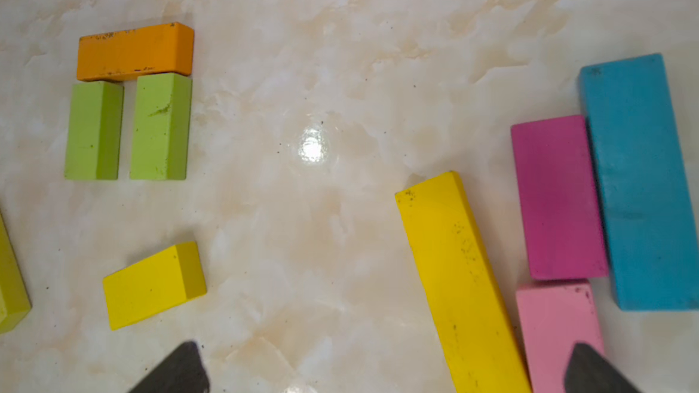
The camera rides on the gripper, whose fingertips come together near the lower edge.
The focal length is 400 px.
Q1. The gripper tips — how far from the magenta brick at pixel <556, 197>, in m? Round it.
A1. 0.10 meters

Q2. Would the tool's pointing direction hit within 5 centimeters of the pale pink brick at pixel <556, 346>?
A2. nope

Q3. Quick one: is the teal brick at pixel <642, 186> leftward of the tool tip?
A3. nope

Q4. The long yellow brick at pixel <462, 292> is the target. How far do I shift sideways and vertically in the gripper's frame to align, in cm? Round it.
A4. 3 centimeters to the right / 4 centimeters down

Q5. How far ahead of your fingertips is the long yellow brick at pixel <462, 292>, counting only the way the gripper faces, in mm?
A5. 66 millimeters

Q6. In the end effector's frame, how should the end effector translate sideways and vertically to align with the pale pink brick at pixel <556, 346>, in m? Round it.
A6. 0.06 meters to the right / 0.05 meters down

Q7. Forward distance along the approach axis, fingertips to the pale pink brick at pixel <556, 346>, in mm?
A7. 46 millimeters

